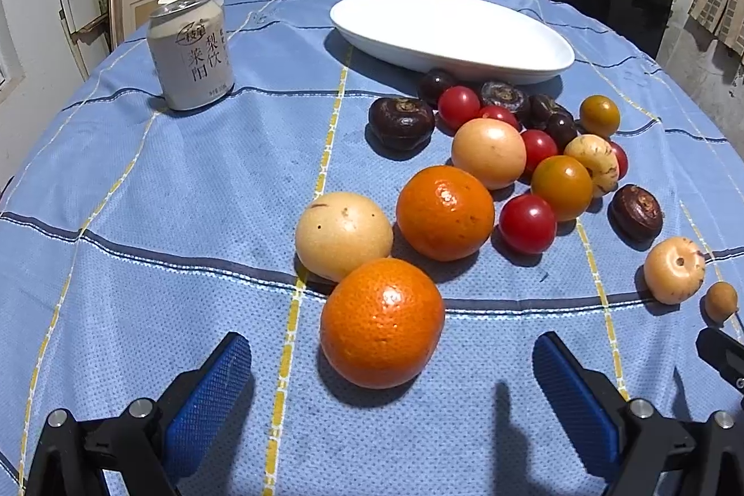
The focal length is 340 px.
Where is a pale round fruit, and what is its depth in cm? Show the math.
Pixel: (344, 235)
Opposite edges: (297, 255), (382, 211)
Span in pixels = √((382 - 297)² + (255 - 211)²) = 96 px
True span ≈ 4.1 cm
Depth = focal length × true span / span in pixels = 340 × 4.1 / 96 = 14.5 cm
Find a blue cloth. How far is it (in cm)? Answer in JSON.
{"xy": [172, 208], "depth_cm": 17.5}
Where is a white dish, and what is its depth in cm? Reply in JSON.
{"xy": [452, 32], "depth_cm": 34.3}
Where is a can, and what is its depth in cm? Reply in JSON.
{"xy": [191, 51], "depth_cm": 19.4}
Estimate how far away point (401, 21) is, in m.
0.349
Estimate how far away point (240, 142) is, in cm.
21.3
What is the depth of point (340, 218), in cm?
13.9
